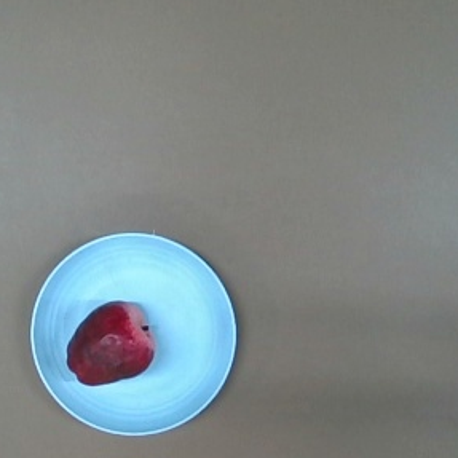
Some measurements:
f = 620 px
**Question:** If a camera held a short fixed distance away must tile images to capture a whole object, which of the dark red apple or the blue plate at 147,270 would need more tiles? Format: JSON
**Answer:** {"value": "the blue plate"}

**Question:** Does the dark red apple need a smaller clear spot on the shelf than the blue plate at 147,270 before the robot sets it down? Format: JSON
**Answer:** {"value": "yes"}

